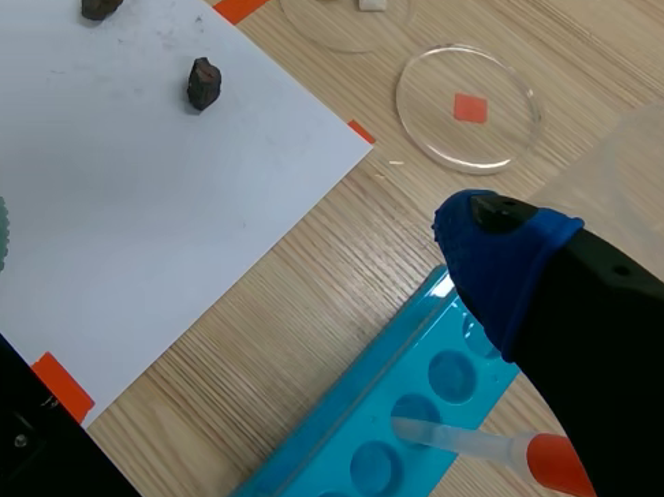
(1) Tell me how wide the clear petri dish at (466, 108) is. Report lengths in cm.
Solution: 9.1
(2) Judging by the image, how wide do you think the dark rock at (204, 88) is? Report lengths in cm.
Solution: 2.1
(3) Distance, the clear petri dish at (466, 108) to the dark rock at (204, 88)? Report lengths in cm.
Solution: 16.4
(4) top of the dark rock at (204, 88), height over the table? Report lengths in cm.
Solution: 2.1
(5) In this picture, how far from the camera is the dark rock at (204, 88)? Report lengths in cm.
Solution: 29.8
